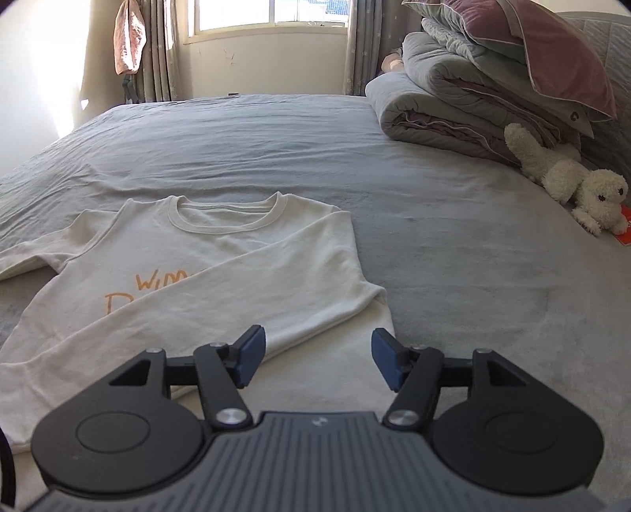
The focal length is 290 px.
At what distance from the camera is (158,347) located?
0.602ft

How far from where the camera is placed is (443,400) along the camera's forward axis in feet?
0.513

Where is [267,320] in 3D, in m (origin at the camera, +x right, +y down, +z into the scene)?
(-0.037, 0.043, 0.212)

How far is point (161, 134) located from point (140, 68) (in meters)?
1.894

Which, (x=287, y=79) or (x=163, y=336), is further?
(x=287, y=79)

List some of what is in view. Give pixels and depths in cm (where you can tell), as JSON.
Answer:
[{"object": "bed", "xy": [453, 220], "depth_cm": 35.0}, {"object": "cream long-sleeved shirt", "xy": [221, 275], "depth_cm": 24.7}, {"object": "mauve pillow", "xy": [566, 65]}, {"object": "white plush toy", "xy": [568, 177]}]

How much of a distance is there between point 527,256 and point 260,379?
0.334 m

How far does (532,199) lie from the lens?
1.368 ft

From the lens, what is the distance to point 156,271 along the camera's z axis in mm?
250

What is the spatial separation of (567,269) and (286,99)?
1.130m

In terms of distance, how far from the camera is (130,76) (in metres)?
1.665

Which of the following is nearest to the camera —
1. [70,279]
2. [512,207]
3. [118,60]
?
[70,279]

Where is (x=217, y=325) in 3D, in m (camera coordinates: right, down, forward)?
(-0.074, 0.047, 0.205)

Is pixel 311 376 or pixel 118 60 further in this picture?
pixel 118 60

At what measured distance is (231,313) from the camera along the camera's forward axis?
0.707ft

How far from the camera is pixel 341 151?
1.751 ft

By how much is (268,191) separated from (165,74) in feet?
7.725

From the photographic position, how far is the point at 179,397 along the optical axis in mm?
149
